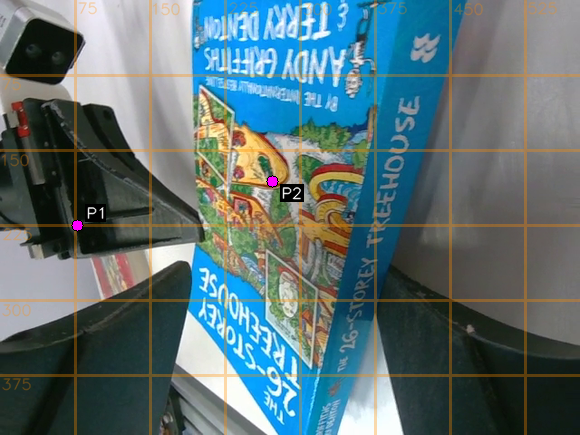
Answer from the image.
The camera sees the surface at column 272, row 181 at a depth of 14.5cm.
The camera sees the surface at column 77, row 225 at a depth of 22.5cm.
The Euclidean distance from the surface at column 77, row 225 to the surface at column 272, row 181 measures 15.3cm.
